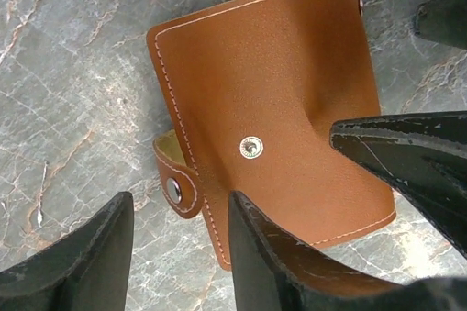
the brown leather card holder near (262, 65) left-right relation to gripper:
right
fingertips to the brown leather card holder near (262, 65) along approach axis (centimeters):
3.2
